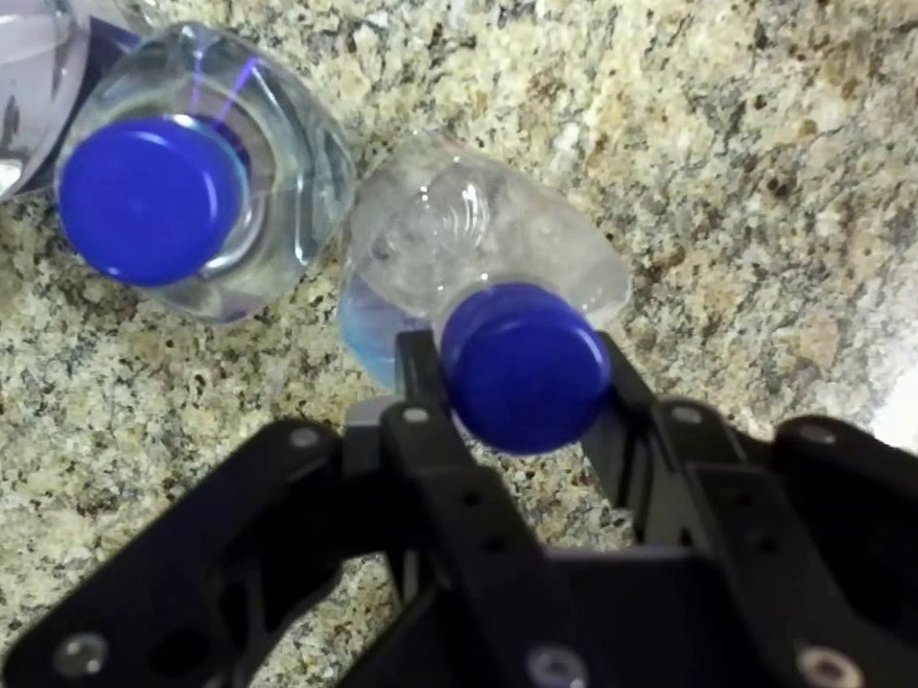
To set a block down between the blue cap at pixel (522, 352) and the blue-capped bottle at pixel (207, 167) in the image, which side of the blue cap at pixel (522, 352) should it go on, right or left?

left

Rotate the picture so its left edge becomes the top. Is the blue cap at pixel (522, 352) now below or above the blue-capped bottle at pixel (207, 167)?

below

